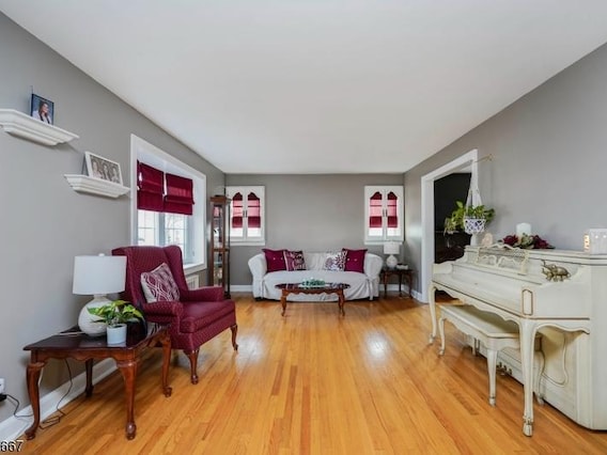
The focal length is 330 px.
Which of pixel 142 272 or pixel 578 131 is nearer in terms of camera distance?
pixel 578 131

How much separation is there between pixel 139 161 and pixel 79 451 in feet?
9.71

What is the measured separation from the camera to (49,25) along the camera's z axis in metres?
1.99

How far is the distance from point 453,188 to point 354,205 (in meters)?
2.06

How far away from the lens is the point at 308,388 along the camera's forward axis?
8.19 ft

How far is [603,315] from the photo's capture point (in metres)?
1.95

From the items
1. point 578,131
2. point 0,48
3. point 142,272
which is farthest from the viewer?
point 142,272

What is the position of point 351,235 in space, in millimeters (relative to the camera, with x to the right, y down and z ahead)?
(984, 166, 6741)

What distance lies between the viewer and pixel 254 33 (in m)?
2.04

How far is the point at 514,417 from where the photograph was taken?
210 cm

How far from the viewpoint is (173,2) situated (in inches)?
69.8

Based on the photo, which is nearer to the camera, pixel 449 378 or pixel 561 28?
pixel 561 28

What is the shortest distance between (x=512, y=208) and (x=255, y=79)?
8.69 feet

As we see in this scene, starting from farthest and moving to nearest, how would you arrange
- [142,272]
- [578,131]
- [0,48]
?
[142,272], [578,131], [0,48]

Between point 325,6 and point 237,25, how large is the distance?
54cm

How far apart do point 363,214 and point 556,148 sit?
4.25 meters

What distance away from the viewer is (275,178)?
6786 millimetres

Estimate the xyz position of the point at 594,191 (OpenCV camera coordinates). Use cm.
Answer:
(200, -25, 223)

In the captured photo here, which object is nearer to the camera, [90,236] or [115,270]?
[115,270]

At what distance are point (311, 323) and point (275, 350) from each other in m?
1.13

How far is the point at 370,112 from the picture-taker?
10.9ft

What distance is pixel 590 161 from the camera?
227 cm

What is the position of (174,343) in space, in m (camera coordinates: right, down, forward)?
(-1.03, 0.93, 2.65)
